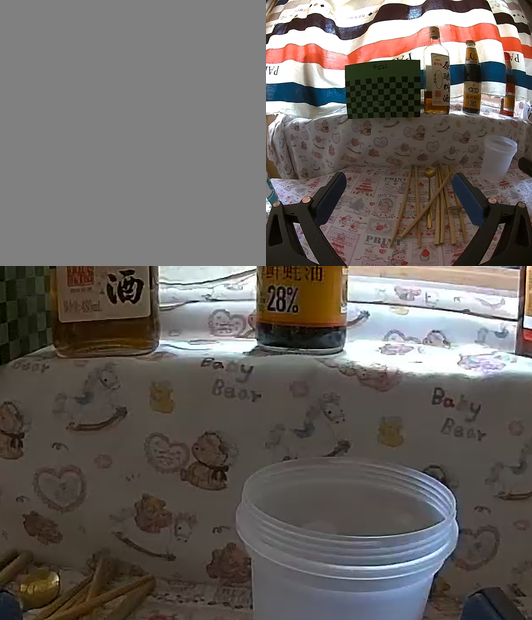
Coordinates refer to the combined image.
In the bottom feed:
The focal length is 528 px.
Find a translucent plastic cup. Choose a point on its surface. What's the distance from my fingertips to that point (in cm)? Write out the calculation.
Where the fingertips would meet: pixel (247, 583), depth ≈ 12.9 cm
Translucent plastic cup: pixel (343, 589), depth ≈ 19.1 cm
Ahead = object depth - fingertip depth = 19.1 - 12.9 = 6.2 cm
Right of the fingertips ≈ 3.7 cm
Down from the fingertips ≈ 2.1 cm
Distance = √(ahead² + right² + down²) = √(6.2² + 3.7² + 2.1²) = 7.5 cm
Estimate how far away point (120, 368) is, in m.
0.304
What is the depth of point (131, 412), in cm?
30.9
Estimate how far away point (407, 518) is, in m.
0.246
